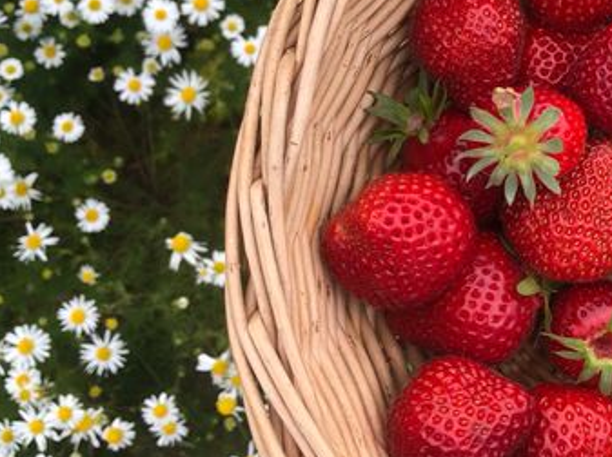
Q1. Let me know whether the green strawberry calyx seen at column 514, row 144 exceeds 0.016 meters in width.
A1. Yep

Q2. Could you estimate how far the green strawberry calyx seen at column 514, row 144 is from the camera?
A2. The depth is 447 millimeters.

